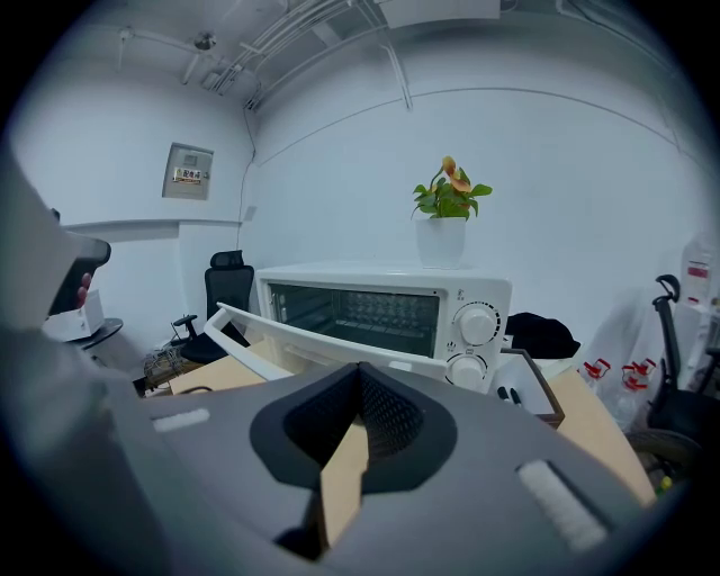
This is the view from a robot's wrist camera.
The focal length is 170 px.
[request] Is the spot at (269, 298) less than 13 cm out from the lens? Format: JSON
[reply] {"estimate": false}
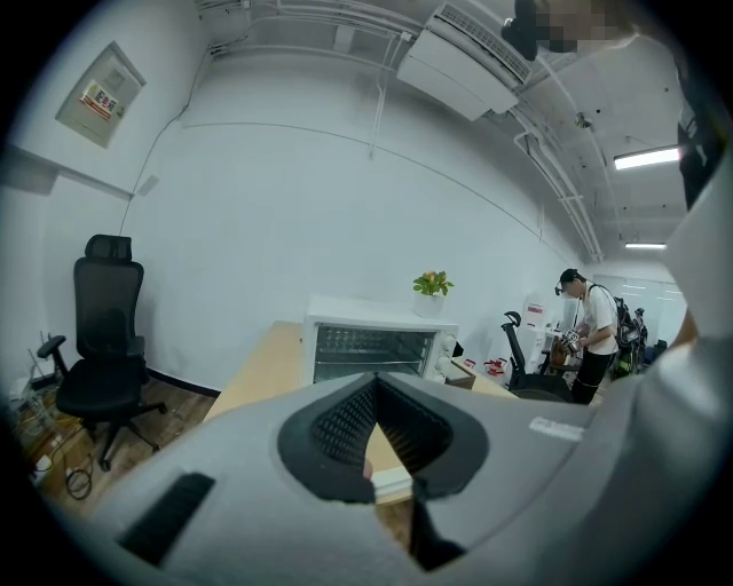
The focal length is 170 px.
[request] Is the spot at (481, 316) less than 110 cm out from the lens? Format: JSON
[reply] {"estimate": false}
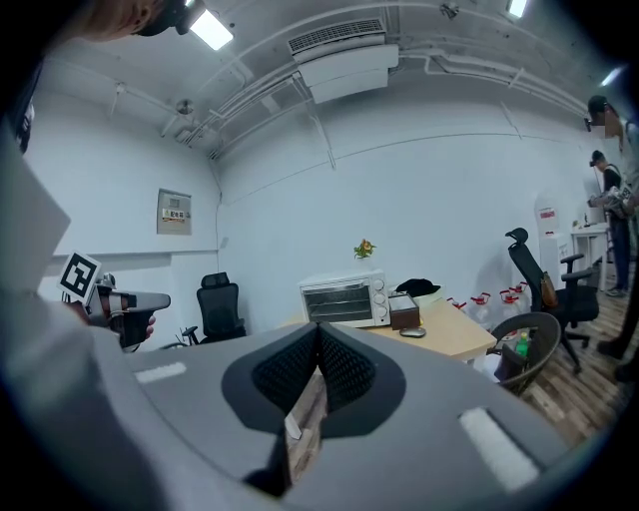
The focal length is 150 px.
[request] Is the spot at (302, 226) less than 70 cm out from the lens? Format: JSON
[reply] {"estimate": false}
